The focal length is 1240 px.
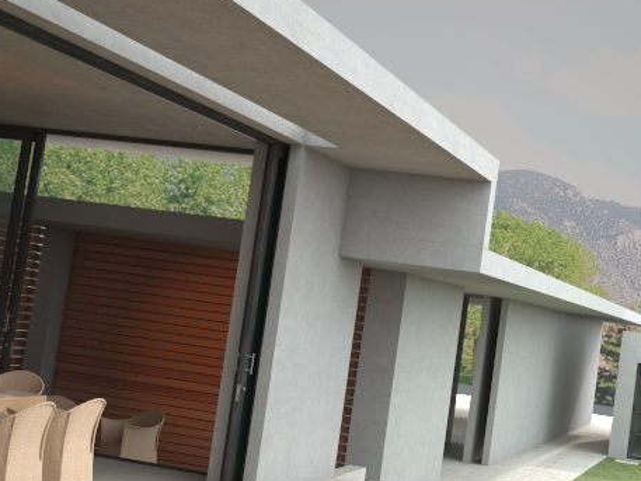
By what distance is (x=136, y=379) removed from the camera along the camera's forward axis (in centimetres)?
1679

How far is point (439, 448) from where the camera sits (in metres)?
18.1

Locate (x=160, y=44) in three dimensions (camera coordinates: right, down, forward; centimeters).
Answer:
(-96, -119, 759)

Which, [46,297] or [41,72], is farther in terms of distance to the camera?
[46,297]

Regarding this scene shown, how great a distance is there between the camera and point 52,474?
380 inches

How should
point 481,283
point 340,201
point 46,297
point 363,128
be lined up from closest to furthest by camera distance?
point 363,128 → point 340,201 → point 481,283 → point 46,297

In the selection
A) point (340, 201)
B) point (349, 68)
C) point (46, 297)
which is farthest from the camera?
point (46, 297)

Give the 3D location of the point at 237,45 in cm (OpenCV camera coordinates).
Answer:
(-48, -114, 727)

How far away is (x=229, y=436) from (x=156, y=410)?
4179 mm

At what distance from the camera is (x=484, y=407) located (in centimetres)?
2272

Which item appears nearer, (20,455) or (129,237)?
(20,455)

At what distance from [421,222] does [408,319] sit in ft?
11.0

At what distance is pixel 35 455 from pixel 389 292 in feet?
22.5

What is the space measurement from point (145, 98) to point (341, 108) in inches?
71.9

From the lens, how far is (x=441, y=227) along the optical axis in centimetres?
1246

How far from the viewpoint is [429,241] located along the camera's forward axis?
41.0 ft

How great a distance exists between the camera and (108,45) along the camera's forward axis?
803 centimetres

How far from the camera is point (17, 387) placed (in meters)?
11.5

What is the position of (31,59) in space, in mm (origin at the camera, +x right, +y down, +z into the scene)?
(-2015, -1272, 8889)

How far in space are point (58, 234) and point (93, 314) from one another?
1171 millimetres

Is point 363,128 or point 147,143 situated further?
point 147,143

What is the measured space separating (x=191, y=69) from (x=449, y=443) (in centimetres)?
1792

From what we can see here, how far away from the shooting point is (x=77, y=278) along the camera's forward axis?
17.2m
